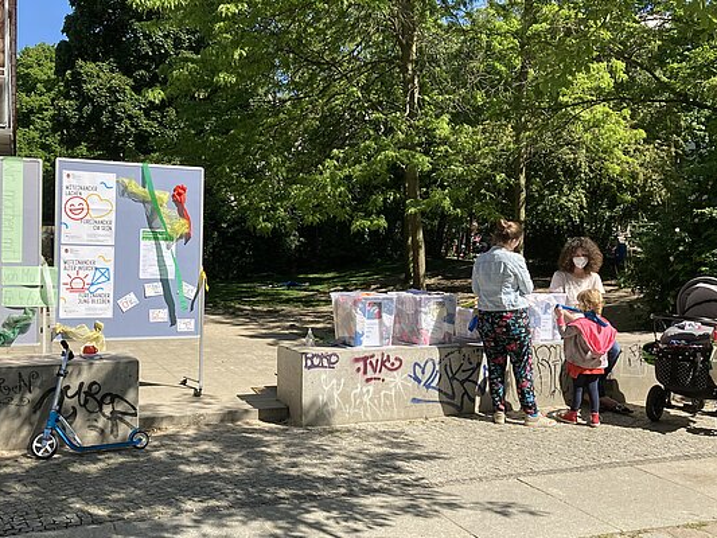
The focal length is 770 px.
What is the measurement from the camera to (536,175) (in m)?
21.4

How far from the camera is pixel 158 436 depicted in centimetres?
629

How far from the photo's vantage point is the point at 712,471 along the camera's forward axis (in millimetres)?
5990

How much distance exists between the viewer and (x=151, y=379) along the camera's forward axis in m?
8.30

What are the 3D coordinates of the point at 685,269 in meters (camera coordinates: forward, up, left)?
(9.03, -0.01, -3.74)

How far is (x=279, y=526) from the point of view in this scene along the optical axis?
4454 mm

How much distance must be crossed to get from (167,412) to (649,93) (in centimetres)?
1107

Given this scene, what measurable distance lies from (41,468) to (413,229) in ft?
39.1

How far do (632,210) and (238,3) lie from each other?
1381 centimetres

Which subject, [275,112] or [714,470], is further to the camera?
[275,112]

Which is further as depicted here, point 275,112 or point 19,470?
point 275,112

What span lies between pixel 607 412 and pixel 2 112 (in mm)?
13218

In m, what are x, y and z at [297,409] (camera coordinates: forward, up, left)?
(6.83, -1.25, 0.54)

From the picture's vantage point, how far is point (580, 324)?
7.22 meters

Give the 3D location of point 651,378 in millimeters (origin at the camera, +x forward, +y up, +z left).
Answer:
(8437, -1178, -3145)

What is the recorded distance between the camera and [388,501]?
16.4 feet

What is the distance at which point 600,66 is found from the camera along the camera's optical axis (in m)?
13.8

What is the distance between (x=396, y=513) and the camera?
15.7ft

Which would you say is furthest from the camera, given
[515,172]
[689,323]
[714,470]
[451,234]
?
[451,234]

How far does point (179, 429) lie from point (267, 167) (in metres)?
9.88

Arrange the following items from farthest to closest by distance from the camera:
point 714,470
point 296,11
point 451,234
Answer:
point 451,234
point 296,11
point 714,470

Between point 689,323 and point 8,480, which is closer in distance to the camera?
point 8,480

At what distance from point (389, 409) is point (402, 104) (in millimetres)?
8900
